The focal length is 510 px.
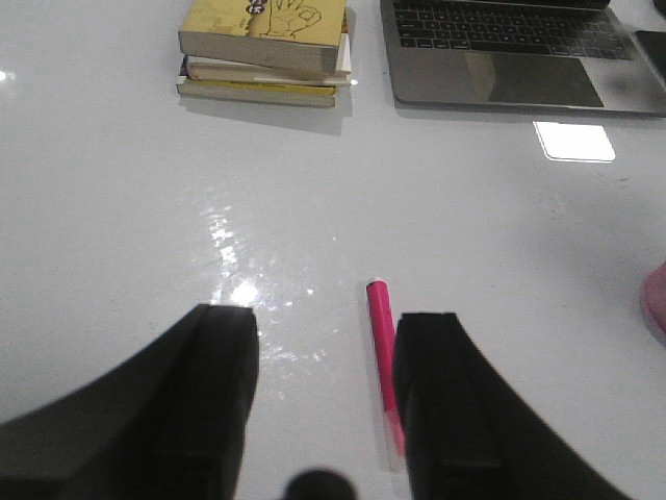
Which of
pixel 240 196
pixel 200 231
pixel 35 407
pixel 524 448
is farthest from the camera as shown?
pixel 240 196

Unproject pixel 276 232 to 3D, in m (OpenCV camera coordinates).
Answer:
(-0.046, 0.005, 0.411)

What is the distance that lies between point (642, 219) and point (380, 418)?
0.306 m

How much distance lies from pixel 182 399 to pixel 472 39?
58.9cm

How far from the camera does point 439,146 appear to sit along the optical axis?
1.610ft

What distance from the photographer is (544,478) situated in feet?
0.224

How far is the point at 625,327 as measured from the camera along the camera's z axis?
15.35 inches

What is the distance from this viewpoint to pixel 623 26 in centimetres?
66.3

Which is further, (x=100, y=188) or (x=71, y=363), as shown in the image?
(x=100, y=188)

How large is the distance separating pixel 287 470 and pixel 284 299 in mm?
115

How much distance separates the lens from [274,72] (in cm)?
48.8

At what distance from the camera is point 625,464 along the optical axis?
32.9 cm

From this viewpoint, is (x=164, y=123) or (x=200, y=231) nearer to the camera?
(x=200, y=231)

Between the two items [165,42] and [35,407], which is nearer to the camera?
[35,407]

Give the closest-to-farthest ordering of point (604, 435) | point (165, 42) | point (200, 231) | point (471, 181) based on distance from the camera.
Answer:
point (604, 435) < point (200, 231) < point (471, 181) < point (165, 42)

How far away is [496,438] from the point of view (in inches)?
3.04

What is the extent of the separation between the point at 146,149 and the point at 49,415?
1.350 ft

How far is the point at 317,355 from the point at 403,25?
41.4cm

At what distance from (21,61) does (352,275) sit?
0.395 metres

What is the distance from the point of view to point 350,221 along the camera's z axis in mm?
426

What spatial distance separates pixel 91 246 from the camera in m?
0.386

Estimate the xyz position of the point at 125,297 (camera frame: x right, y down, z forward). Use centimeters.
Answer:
(-14.8, 5.0, 36.4)

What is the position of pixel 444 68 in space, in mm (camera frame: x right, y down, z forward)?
(119, -171, 552)
